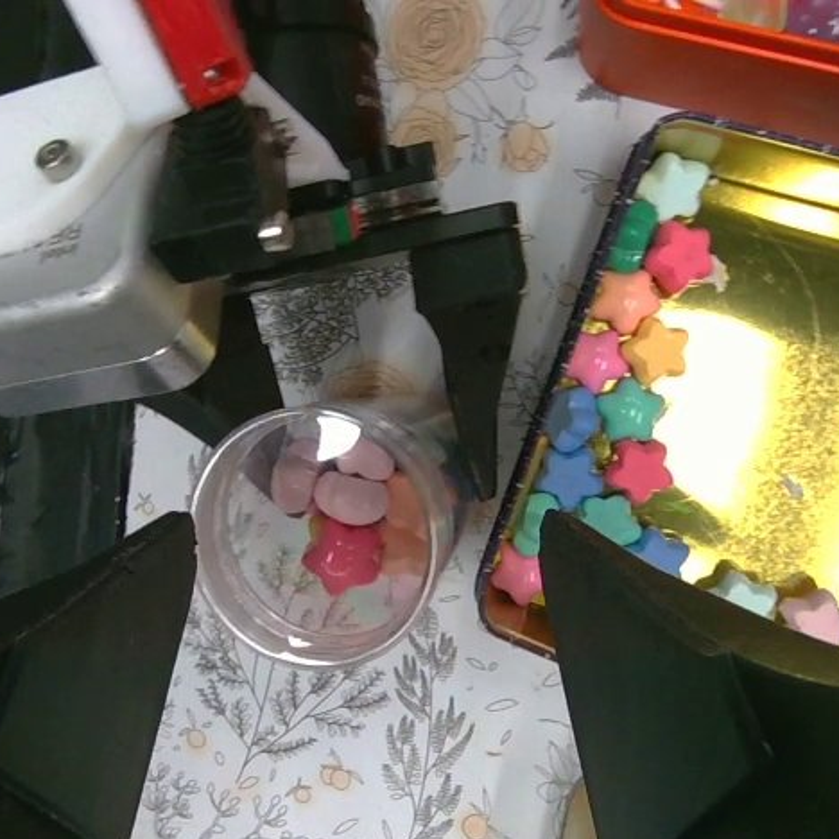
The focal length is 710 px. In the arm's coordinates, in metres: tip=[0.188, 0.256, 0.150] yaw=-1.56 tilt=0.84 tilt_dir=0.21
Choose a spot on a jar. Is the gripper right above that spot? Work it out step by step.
Jar: pixel (287, 610)
Spot straight below the gripper: (418, 489)
Error right in the image: about -0.033 m
Error up in the image: about -0.033 m
Image right, in the arm's axes = (cos(yaw), sin(yaw)) = (cos(-1.56), sin(-1.56)) = (0.011, -1.000)
Image up, in the arm's axes = (-sin(yaw), cos(yaw)) = (1.000, 0.011)
Move = error right * image right + error up * image up = -0.033 * (0.011, -1.000) + (-0.033) * (1.000, 0.011) = (-0.033, 0.033) m
Goal = tip + move = (0.188, 0.256) + (-0.033, 0.033) = (0.155, 0.289) m
Distance to move = sqrt((-0.033)^2 + 0.033^2) = 0.047 m
Lined up (within 0.02 m)? 0.047 >= 0.02, so no
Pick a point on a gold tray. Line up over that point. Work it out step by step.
Gold tray: pixel (793, 420)
Spot straight below the gripper: (418, 489)
Error right in the image: about 0.124 m
Error up in the image: about 0.020 m
Image right, in the arm's axes = (cos(yaw), sin(yaw)) = (cos(-1.56), sin(-1.56)) = (0.011, -1.000)
Image up, in the arm's axes = (-sin(yaw), cos(yaw)) = (1.000, 0.011)
Move = error right * image right + error up * image up = 0.124 * (0.011, -1.000) + 0.020 * (1.000, 0.011) = (0.021, -0.124) m
Goal = tip + move = (0.188, 0.256) + (0.021, -0.124) = (0.209, 0.132) m
Distance to move = sqrt(0.021^2 + (-0.124)^2) = 0.126 m
Lined up before the move (within 0.02 m)? 0.126 >= 0.02, so no
